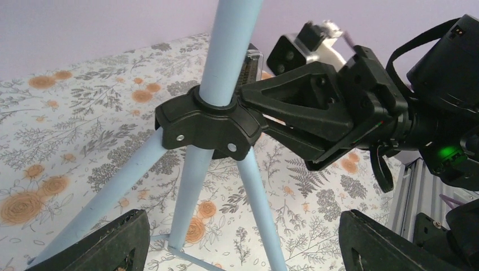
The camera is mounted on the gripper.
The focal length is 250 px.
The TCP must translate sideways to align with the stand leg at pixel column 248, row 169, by 3 mm right.
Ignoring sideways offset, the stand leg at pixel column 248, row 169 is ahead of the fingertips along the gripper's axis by 69 mm.
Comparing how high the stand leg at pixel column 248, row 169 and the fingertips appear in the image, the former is higher.
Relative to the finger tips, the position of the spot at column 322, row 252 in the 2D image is lower.
